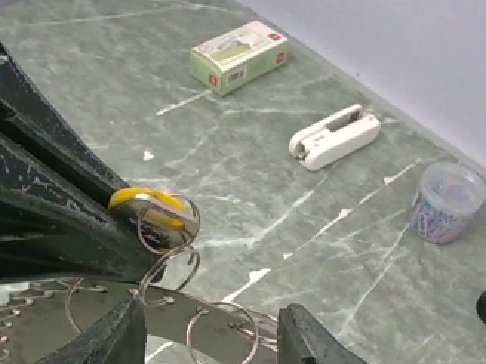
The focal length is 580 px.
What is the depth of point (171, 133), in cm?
62.3
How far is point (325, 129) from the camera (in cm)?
60.8
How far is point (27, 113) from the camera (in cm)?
14.5
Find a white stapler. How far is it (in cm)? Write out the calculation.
Position in the image: (348, 129)
Opposite edges: (325, 119), (344, 156)
Size in the image = √((344 - 325)² + (156 - 119)²) = 42 px
Physical size ≈ 4.4 cm
Distance = focal length × physical size / size in the image = 580 × 4.4 / 42 = 60.8 cm
